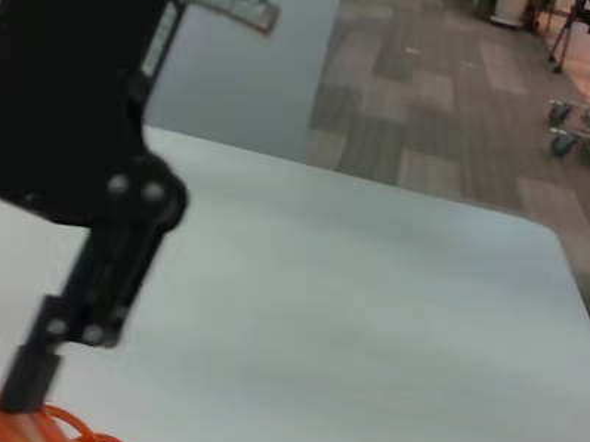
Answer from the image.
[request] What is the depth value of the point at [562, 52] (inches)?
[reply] 199.5 inches
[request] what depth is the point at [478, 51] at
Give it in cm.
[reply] 510.9 centimeters
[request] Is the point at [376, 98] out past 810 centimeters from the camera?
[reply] no
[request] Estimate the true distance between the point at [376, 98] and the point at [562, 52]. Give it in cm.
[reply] 177.8 centimeters
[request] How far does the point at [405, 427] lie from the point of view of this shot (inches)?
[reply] 18.0 inches
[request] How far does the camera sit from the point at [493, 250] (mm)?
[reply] 714 millimeters
